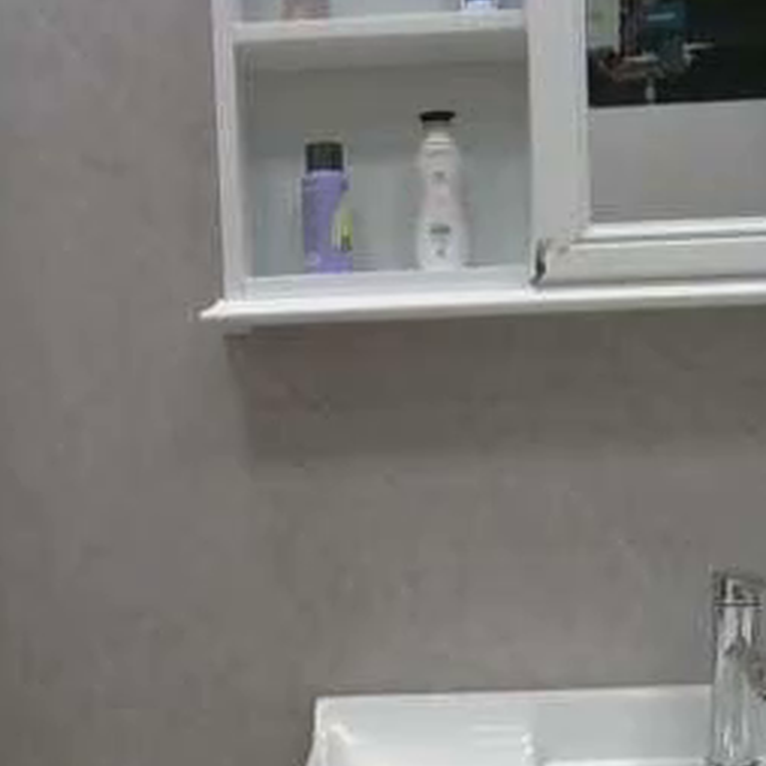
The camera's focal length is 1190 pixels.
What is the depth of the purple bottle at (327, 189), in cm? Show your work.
True size ≈ 11.0 cm
Edges: (327, 143), (327, 269)
Apparent size = 269 − 143 = 126 px
Distance = focal length × true size ÷ apparent size = 1190 × 11.0 ÷ 126 = 103.9 cm
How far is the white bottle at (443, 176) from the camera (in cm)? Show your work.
True size ≈ 13.4 cm
Edges: (443, 113), (443, 269)
Apparent size = 269 − 113 = 156 px
Distance = focal length × true size ÷ apparent size = 1190 × 13.4 ÷ 156 = 102.2 cm
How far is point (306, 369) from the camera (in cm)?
111.7
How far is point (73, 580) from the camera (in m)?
1.146
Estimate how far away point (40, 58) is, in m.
1.098
